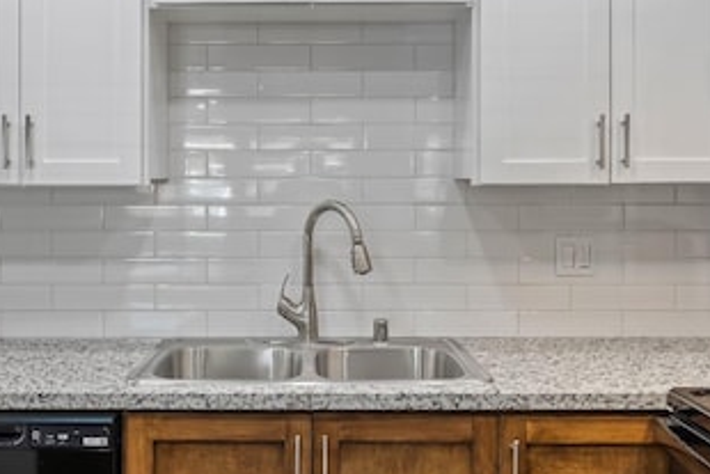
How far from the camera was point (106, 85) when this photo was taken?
7.44 ft

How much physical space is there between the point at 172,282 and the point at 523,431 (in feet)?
3.60

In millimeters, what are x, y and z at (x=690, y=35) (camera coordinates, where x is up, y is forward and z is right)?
(507, 2320, 838)

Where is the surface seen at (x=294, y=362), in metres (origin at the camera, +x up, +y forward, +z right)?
(-0.34, 2.51, -0.17)

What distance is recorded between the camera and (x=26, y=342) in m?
2.53

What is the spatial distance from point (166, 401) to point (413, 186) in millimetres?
1005

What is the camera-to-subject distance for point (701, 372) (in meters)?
2.22

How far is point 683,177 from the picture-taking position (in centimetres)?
235

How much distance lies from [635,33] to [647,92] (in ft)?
0.50

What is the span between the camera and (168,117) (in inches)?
100

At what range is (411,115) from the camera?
2601 mm

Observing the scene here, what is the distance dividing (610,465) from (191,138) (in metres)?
1.38

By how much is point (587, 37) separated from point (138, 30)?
3.71 feet

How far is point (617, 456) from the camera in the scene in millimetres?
2012

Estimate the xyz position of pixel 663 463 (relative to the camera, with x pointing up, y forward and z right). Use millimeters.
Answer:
(-478, 2012, 650)

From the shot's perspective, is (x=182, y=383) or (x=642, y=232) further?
(x=642, y=232)

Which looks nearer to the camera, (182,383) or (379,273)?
(182,383)

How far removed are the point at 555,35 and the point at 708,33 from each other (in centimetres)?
38

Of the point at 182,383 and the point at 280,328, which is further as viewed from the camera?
the point at 280,328

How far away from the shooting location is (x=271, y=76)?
2.58 metres

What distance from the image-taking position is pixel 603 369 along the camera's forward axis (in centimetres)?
222
